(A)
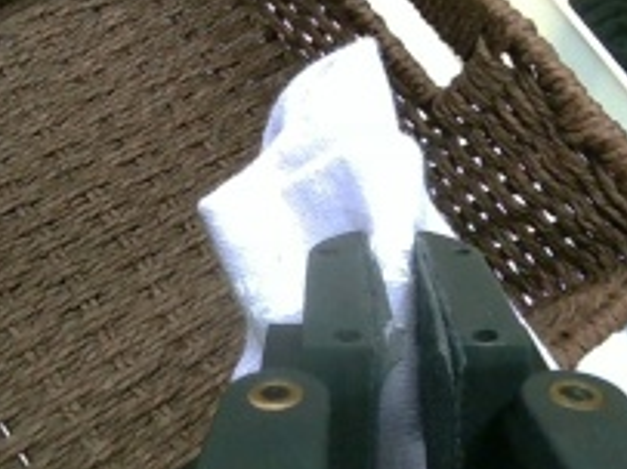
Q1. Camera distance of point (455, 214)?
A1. I'd say 28.0 cm.

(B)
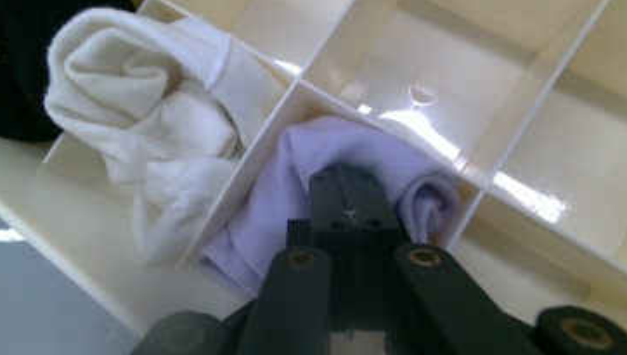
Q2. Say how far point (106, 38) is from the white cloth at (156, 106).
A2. I get 2.6 cm.

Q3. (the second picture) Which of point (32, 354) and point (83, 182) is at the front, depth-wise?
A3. Point (83, 182), it seems.

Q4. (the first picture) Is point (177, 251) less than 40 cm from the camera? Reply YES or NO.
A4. YES

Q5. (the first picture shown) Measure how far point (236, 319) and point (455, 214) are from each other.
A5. My estimate is 10.0 cm.

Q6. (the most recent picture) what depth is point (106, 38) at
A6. Estimated at 9.5 cm.

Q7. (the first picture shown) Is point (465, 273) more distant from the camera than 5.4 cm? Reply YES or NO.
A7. YES

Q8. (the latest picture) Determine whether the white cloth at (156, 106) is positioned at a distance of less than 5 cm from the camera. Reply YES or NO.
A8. NO

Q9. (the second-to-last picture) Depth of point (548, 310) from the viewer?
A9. Around 23.8 cm.

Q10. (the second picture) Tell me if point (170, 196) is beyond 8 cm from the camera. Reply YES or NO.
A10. YES

